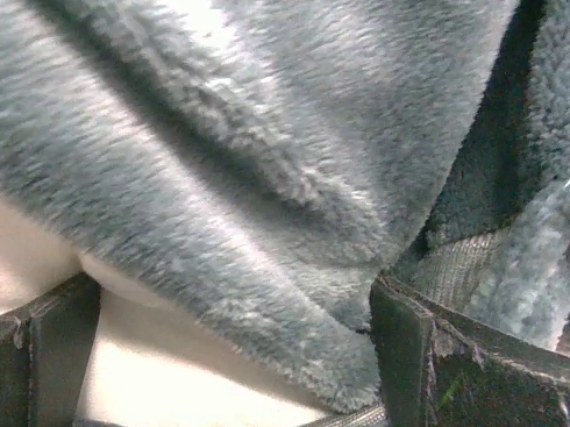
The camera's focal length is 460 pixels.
Sideways move to line up with the white pillow located at (144, 379), please. left by 2.4 cm
